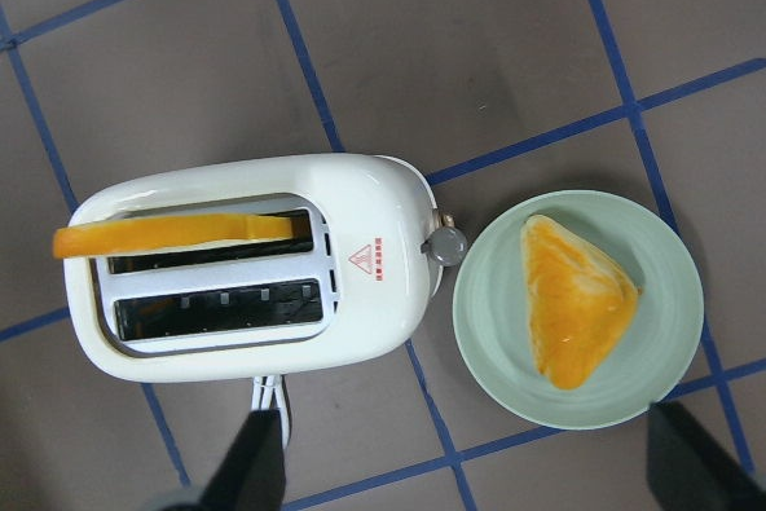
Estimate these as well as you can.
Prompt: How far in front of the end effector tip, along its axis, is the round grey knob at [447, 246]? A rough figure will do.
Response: 21 cm

